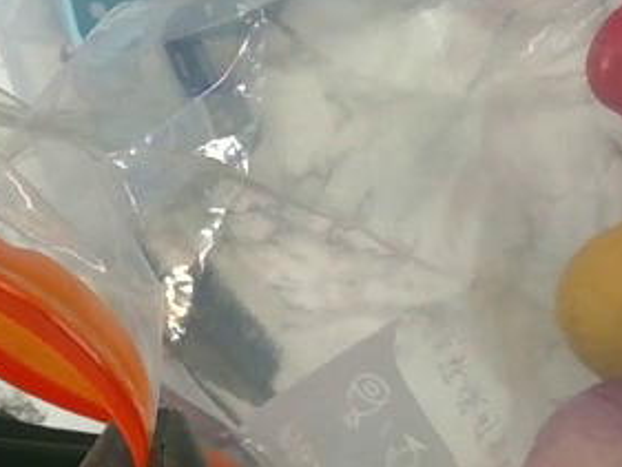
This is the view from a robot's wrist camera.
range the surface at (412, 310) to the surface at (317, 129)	3.7 inches
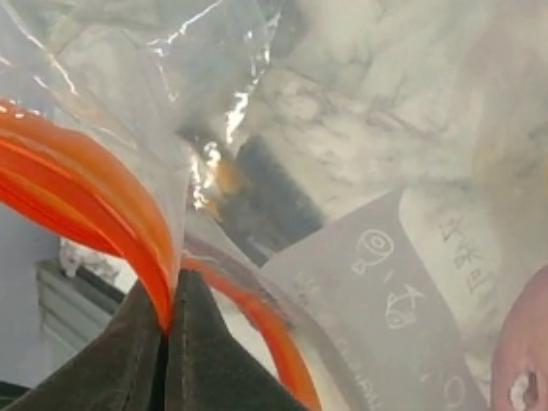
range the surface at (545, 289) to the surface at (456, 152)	5.9 inches
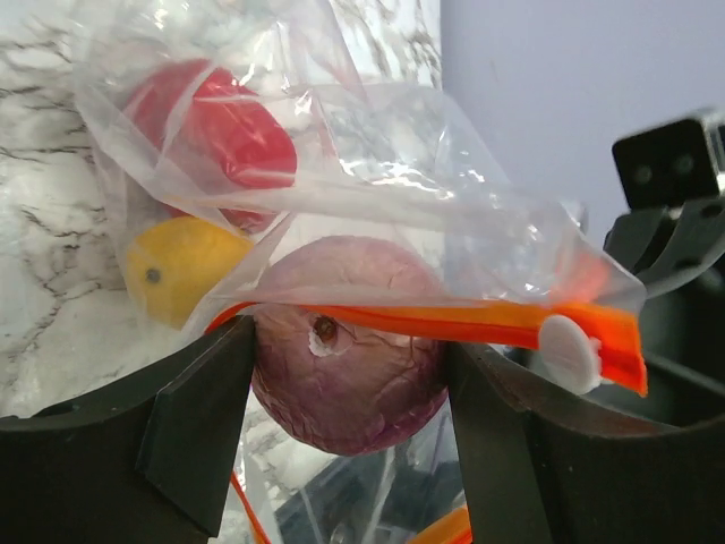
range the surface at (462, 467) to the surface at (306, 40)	15.0 inches
